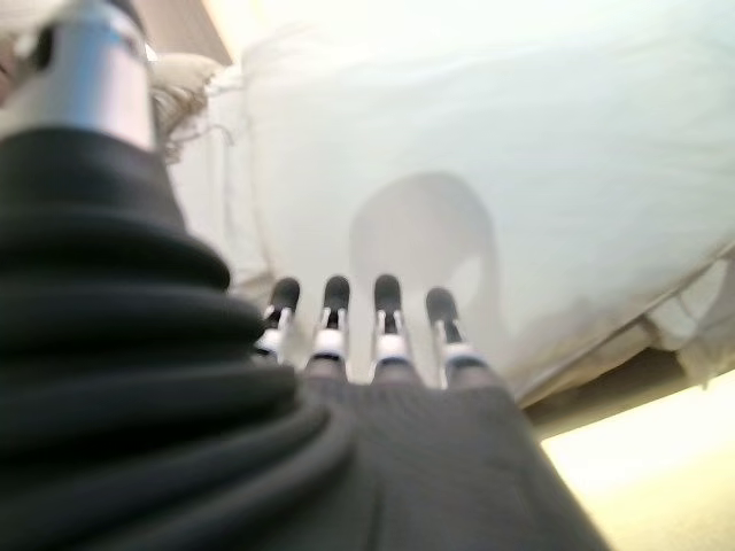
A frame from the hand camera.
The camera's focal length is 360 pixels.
**Question:** Tell me the distance from the camera to pixel (687, 486).
**Answer:** approximately 39.2 centimeters

**Question:** What is the Euclidean distance between pixel (663, 413) and pixel (691, 414)?
**Answer:** approximately 3.3 centimeters

**Question:** i need the depth for pixel (663, 413)
**Answer:** approximately 37.3 centimeters

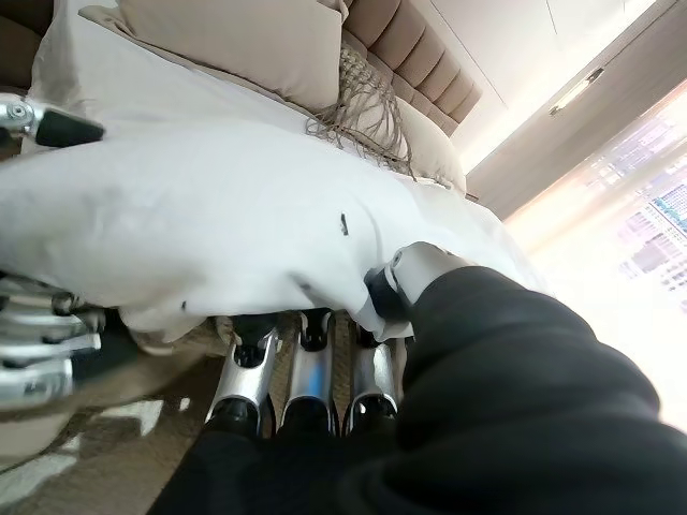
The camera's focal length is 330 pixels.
**Question:** Tell me the distance from the camera to pixel (388, 164).
**Answer:** approximately 124.5 centimeters

**Question:** What is the Euclidean distance between pixel (521, 235) and pixel (365, 318)?
**Answer:** approximately 313.8 centimeters

**Question:** i need the depth for pixel (253, 293)
**Answer:** approximately 7.9 centimeters

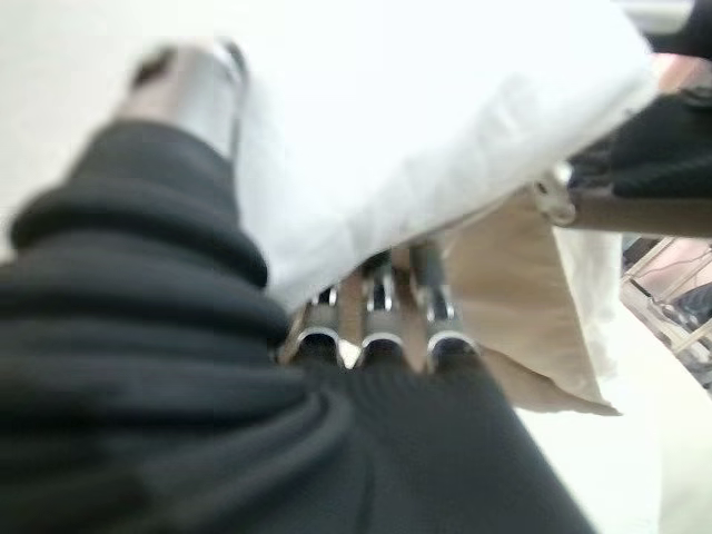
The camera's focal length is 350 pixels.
**Question:** Tell me the distance from the camera to the pillow @ (423, 121).
**Answer:** approximately 9.7 centimeters

**Question:** What is the Euclidean distance between pixel (573, 73) and the pillow @ (423, 121)?
**Answer:** approximately 5.8 centimeters

**Question:** i need the depth for pixel (533, 154)
**Answer:** approximately 11.5 centimeters

